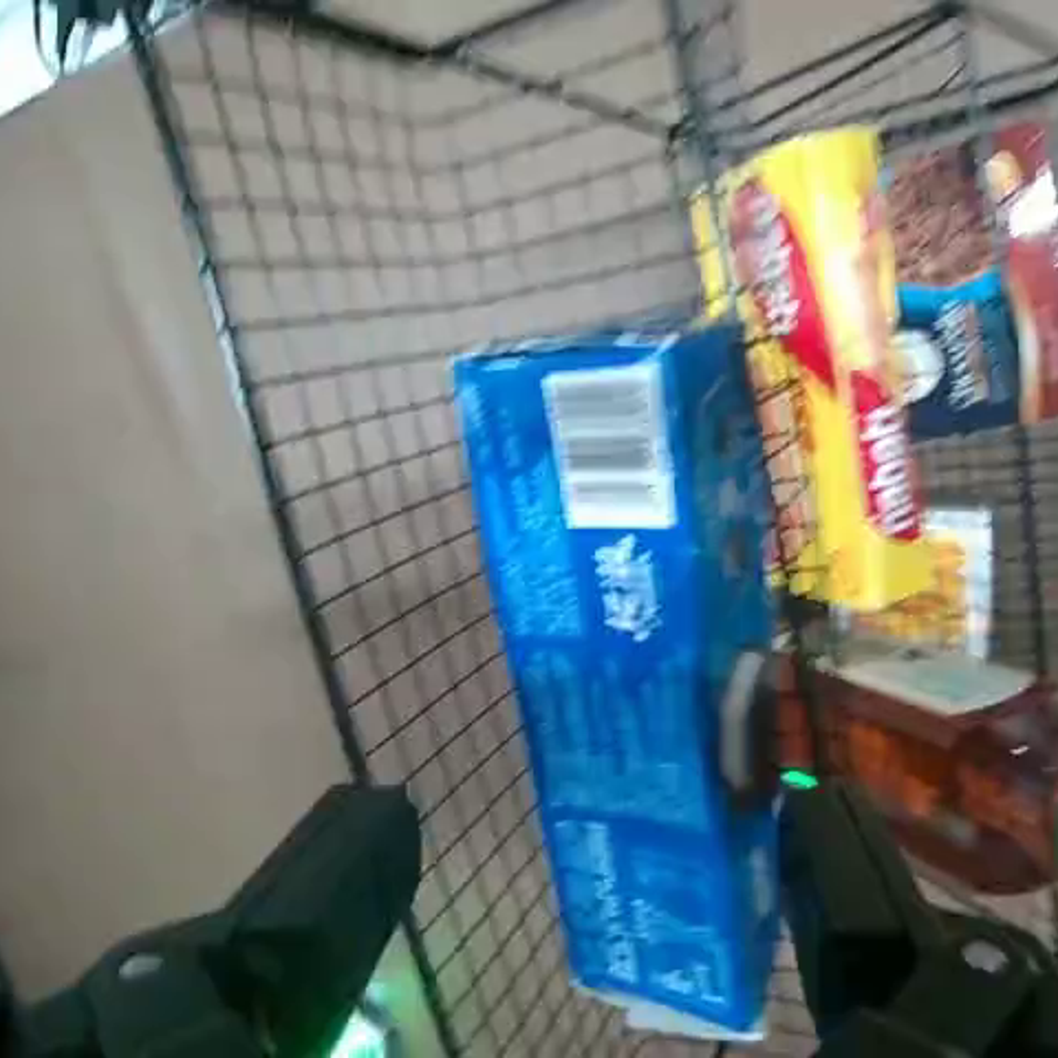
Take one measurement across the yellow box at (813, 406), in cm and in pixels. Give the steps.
Physical span ≈ 19.4 cm
Endpoints: (781, 144), (837, 602)
Span in the image = √((837 - 781)² + (602 - 144)²) = 461 px
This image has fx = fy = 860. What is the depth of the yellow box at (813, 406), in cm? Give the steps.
Distance from the camera = focal length · physical span / span in the image = 860 · 19.4 / 461 = 36.2 cm
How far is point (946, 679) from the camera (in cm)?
33.5
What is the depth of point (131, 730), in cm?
99.1
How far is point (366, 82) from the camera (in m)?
0.63
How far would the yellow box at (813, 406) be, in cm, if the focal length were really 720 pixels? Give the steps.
Distance from the camera = focal length · physical span / span in the image = 720 · 19.4 / 461 = 30.3 cm
